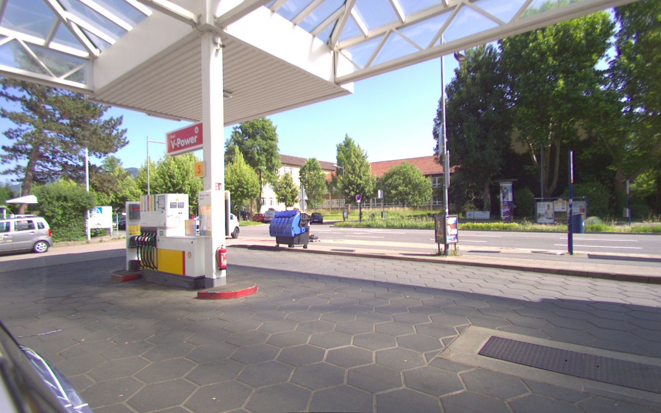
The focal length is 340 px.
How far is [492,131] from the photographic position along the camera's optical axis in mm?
37312

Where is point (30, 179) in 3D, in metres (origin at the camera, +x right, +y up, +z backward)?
(-21.36, 1.81, -24.92)

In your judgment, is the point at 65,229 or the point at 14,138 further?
the point at 14,138

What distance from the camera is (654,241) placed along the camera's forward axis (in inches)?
633

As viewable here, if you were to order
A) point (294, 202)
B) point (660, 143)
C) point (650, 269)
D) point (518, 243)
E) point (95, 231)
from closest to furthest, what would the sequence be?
point (650, 269)
point (518, 243)
point (95, 231)
point (660, 143)
point (294, 202)

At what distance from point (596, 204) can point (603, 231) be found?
16.0 metres

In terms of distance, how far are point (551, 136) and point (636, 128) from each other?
25.6ft

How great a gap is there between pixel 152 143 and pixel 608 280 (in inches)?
1108

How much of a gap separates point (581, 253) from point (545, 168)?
31437mm

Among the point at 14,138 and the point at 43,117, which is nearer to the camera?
the point at 43,117

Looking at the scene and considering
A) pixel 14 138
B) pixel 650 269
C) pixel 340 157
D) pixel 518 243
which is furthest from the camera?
pixel 340 157

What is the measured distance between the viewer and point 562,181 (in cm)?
3988

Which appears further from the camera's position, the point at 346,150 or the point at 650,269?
the point at 346,150

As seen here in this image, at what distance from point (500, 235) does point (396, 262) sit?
14541 millimetres

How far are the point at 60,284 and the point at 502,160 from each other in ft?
122

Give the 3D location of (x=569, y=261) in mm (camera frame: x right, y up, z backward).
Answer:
(7144, -1605, -10068)

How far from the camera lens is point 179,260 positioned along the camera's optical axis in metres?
7.09

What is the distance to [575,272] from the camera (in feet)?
24.8

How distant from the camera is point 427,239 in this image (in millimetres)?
20492

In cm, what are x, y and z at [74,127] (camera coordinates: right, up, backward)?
(-1881, 566, -2572)

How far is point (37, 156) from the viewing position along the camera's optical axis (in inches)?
989

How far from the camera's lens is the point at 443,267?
8.86m

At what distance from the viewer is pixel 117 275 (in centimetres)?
832
